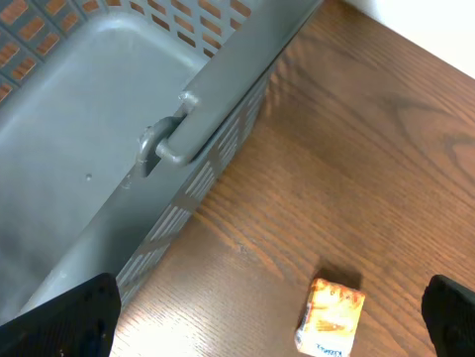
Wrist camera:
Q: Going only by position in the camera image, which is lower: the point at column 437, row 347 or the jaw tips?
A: the point at column 437, row 347
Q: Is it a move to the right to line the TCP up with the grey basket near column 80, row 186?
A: no
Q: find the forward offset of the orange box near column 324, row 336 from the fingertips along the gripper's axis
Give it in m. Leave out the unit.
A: 0.149
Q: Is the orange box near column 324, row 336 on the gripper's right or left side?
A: right
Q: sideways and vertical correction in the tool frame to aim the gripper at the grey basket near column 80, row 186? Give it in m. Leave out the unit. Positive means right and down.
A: -0.212, 0.093
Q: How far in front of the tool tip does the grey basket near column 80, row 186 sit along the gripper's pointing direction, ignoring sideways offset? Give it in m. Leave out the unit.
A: 0.247
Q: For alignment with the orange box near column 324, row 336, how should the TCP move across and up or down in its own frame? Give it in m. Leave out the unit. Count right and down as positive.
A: 0.055, 0.211
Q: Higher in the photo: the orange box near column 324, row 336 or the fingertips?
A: the fingertips
